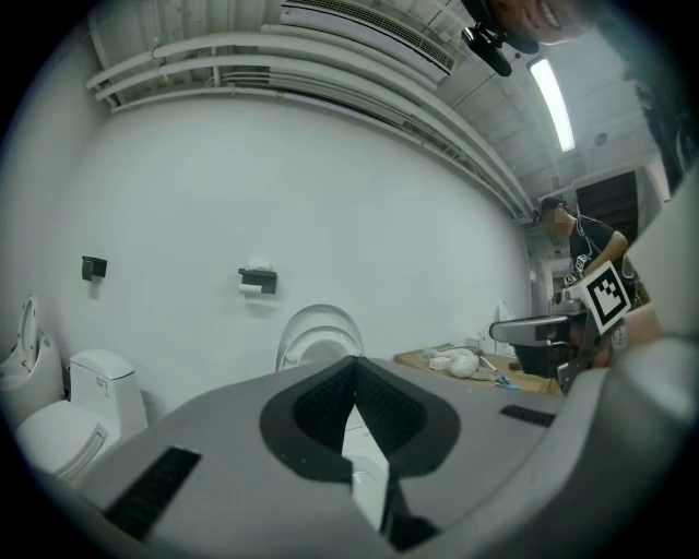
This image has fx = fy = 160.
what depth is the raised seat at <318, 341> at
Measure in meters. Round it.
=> 0.62 m.
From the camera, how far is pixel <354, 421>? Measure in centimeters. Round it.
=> 56 cm.
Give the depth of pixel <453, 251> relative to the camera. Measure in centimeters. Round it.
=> 136 cm.
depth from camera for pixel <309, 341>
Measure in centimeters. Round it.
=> 61 cm.
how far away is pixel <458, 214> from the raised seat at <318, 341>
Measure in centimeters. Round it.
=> 177 cm.
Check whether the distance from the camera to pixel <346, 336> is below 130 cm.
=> Yes.
